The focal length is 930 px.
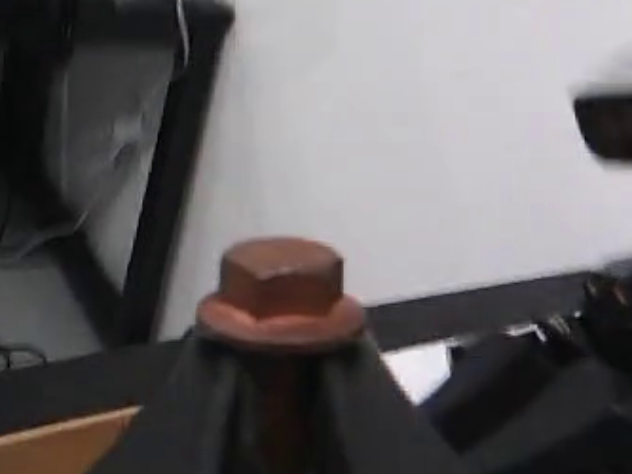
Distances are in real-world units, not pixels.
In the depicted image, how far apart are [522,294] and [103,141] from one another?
1111mm

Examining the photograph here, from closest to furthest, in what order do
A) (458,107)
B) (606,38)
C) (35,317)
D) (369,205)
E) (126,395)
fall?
(126,395) → (606,38) → (458,107) → (369,205) → (35,317)

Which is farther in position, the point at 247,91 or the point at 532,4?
the point at 247,91

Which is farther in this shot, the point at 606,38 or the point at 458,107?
the point at 458,107

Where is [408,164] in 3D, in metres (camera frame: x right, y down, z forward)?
(0.117, -0.092, 1.183)

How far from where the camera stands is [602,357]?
245 millimetres

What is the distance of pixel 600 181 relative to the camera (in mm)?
942

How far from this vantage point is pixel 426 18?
1110 millimetres

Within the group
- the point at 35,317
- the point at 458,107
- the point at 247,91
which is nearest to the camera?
the point at 458,107

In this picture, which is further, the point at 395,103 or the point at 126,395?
the point at 395,103

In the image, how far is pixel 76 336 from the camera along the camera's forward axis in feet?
6.604

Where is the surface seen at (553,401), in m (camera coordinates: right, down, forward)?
(0.056, 0.038, 0.232)

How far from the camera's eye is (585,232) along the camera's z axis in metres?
0.978

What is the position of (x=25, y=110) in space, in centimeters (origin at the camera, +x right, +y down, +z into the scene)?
(-73.7, -31.8, 232.4)

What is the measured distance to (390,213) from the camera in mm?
1229

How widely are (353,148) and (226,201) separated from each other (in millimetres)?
372

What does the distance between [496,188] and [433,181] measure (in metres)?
0.103

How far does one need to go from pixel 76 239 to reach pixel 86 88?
379 millimetres

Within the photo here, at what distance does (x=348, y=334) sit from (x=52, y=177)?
84.58 inches

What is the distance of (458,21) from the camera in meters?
1.067

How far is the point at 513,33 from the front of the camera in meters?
1.001

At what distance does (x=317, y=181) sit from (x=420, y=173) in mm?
222

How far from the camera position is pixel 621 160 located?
0.819 ft
